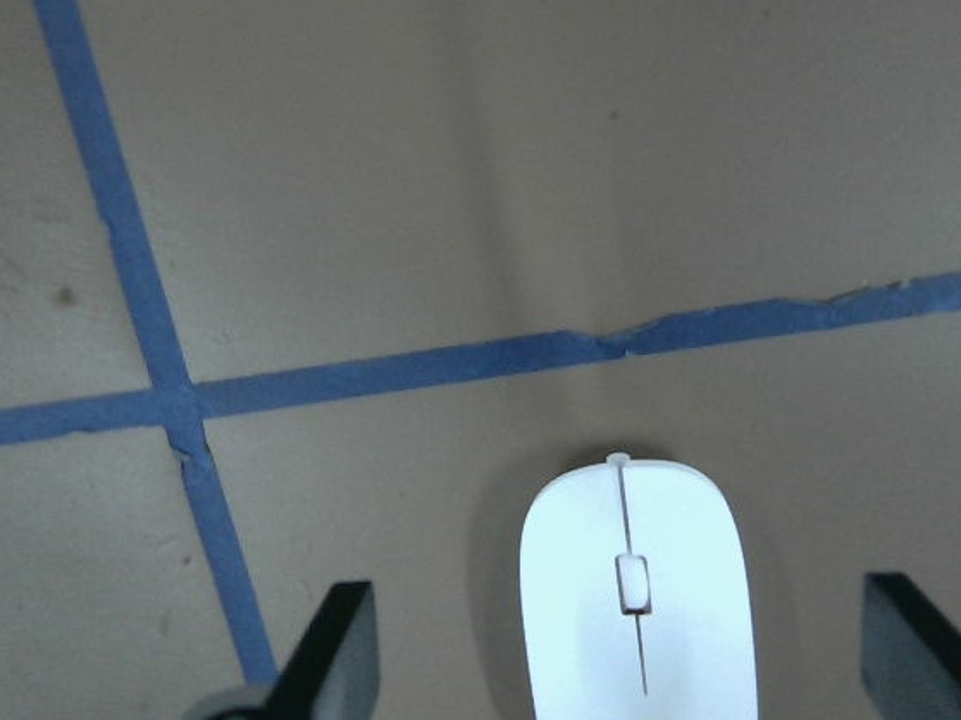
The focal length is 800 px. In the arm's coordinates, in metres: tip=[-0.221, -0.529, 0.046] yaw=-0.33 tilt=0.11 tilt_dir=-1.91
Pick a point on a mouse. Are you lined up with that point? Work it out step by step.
Mouse: pixel (638, 619)
Spot straight below the gripper: (603, 507)
Error right in the image ≈ 0.008 m
Error up in the image ≈ -0.027 m
Image right, in the arm's axes = (cos(yaw), sin(yaw)) = (cos(-0.33), sin(-0.33)) = (0.946, -0.324)
Image up, in the arm's axes = (-sin(yaw), cos(yaw)) = (0.324, 0.946)
Move = error right × image right + error up × image up = 0.008 × (0.946, -0.324) + (-0.027) × (0.324, 0.946) = (-0.001, -0.028) m
Goal = tip + move = (-0.221, -0.529) + (-0.001, -0.028) = (-0.222, -0.557) m
Distance to move = √((-0.001)² + (-0.028)²) = 0.028 m
Lined up (within 0.02 m)? 0.028 ≥ 0.02, so no
